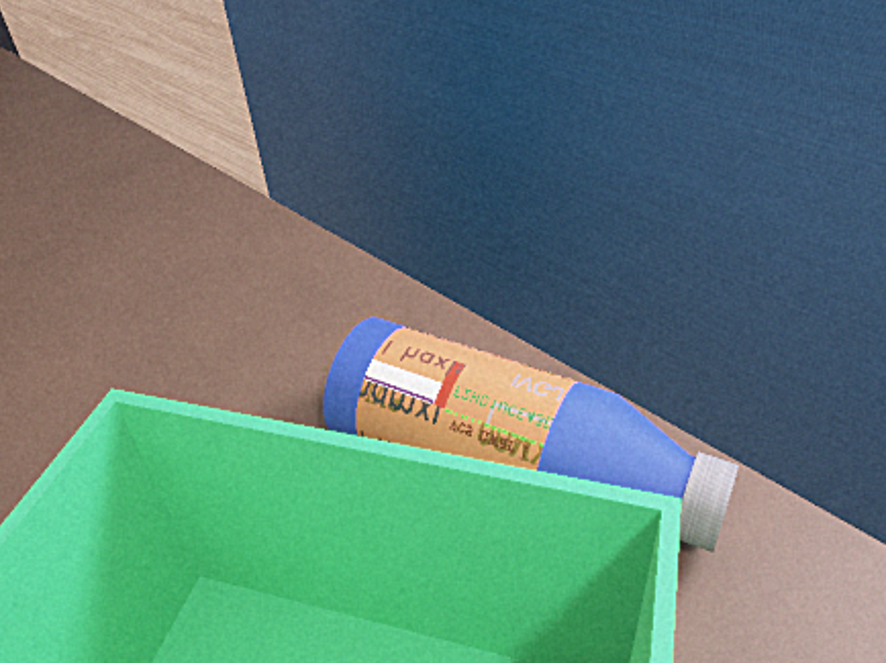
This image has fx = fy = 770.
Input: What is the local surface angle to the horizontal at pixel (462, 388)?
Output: about 18 degrees
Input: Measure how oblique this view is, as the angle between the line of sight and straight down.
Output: about 47 degrees
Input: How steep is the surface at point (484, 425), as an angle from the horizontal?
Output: about 40 degrees
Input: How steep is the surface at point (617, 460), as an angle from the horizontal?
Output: about 37 degrees
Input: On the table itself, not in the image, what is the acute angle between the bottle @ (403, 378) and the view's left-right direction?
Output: about 28 degrees
